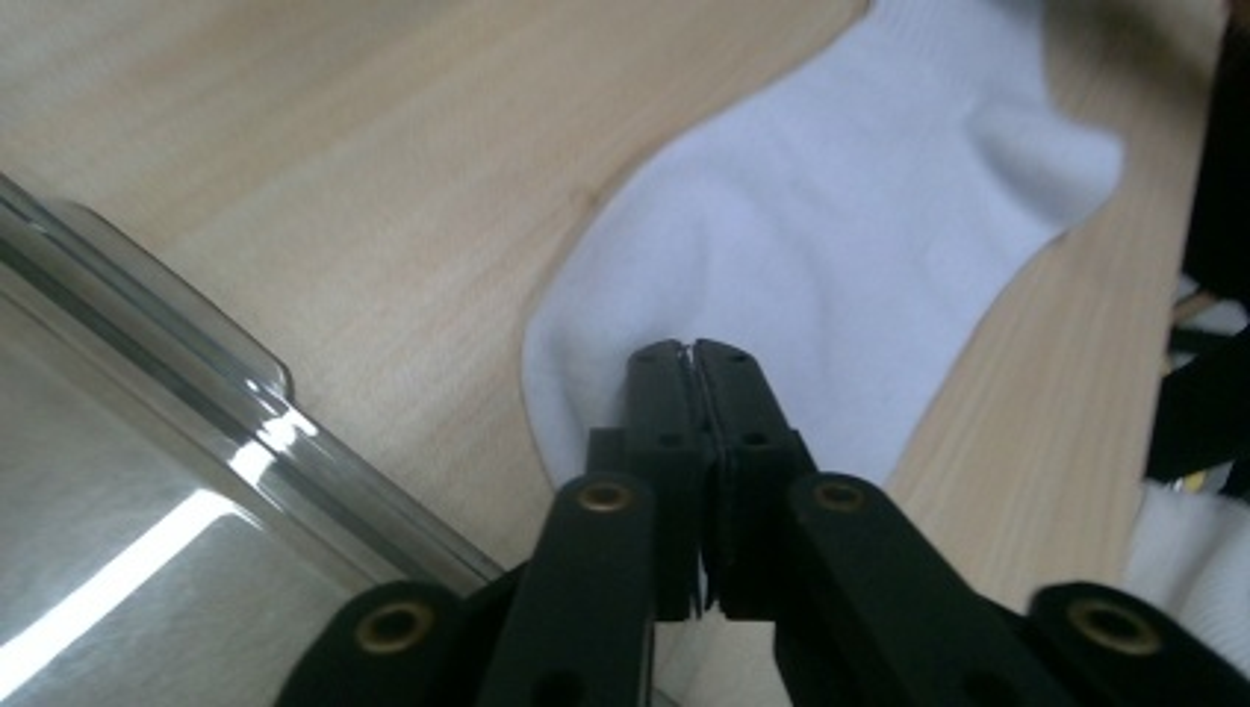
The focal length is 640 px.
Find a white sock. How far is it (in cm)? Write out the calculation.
Position in the image: (818, 237)
Opposite edges: (674, 144), (952, 361)
Span in the image = sqrt((952 - 674)^2 + (361 - 144)^2) = 353 px
Real span ≈ 8.4 cm
Distance from the camera = focal length * real span / span in the image = 640 * 8.4 / 353 = 15.2 cm
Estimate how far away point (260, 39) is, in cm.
11.8
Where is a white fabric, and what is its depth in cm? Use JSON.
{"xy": [1186, 572], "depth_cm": 24.8}
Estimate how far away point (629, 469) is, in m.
0.076
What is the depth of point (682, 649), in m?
0.105
